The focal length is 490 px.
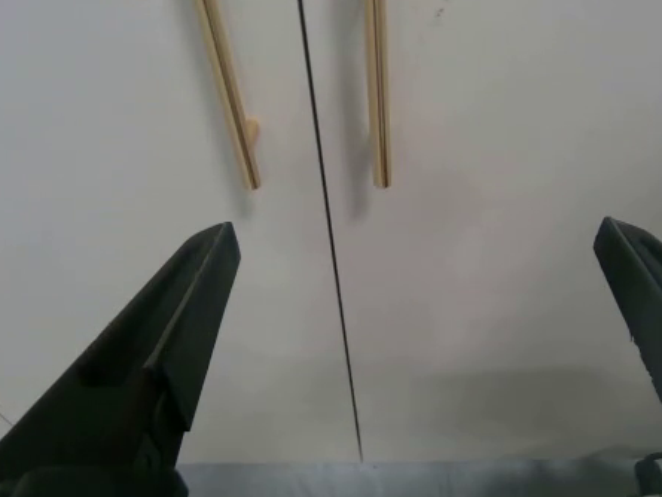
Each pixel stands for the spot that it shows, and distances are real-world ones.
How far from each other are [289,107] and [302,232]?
0.094m

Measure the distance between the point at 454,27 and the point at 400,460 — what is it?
527mm

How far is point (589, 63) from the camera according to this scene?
24.9 cm

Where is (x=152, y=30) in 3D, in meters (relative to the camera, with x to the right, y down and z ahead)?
(-0.088, -0.108, 0.251)

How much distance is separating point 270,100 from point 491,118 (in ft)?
0.416

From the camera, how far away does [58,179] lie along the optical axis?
1.042 feet

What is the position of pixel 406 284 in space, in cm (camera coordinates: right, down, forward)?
(6.0, 2.8, 37.5)

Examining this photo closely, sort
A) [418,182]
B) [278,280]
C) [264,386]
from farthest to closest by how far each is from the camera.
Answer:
[264,386], [278,280], [418,182]

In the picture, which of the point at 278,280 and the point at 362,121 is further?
the point at 278,280

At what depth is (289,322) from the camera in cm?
41.1

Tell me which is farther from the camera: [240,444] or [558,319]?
[240,444]

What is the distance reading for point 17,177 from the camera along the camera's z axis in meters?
0.318

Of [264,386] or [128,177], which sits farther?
[264,386]

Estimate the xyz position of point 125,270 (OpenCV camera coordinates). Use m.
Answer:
(-0.150, 0.016, 0.373)

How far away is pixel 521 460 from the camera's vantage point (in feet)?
1.978

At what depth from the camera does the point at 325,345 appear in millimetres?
434

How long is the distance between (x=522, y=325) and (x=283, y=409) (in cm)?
26.2

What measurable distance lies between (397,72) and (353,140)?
0.048 m

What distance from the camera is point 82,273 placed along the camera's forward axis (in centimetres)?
37.5

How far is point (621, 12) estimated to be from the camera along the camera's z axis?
0.755 feet

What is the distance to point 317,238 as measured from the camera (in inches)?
13.58

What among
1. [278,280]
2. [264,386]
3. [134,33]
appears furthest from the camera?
[264,386]

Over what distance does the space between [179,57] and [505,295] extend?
0.933 ft
